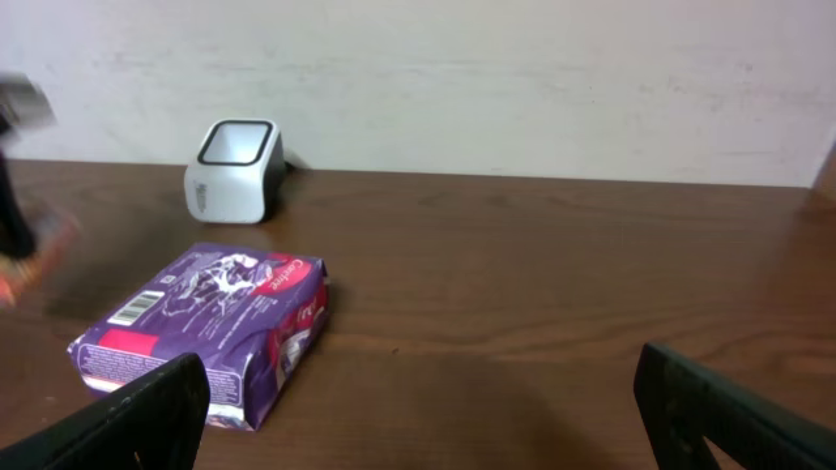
the barcode at pixel x=128, y=313 lateral side:
left
estimated depth of the barcode at pixel x=128, y=313:
267 millimeters
